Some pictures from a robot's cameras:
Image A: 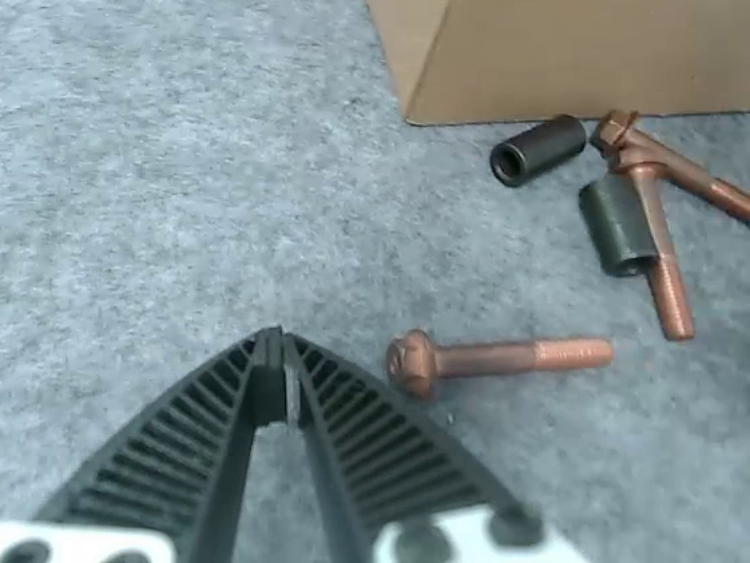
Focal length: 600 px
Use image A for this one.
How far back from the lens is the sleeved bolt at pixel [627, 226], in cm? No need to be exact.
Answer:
21 cm
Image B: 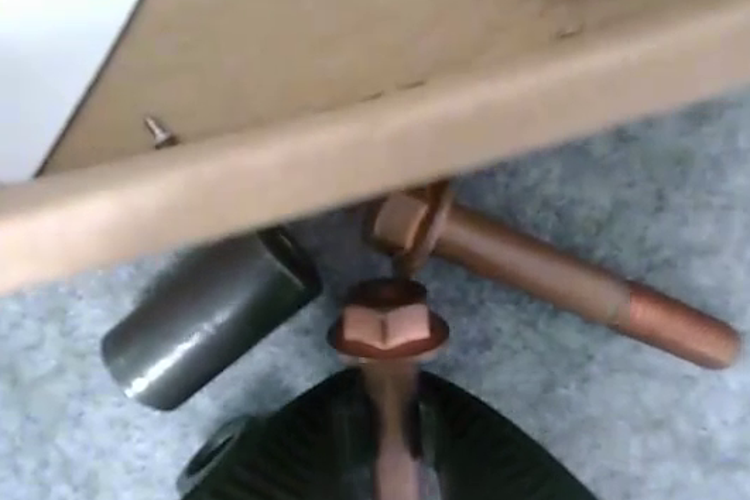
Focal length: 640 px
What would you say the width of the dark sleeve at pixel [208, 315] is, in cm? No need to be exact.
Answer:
2 cm
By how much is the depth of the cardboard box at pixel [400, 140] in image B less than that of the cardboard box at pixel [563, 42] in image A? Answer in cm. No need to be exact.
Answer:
17 cm
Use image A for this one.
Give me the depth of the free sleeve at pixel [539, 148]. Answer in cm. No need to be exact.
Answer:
22 cm
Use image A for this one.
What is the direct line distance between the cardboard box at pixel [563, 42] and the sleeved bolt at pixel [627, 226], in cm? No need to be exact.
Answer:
7 cm
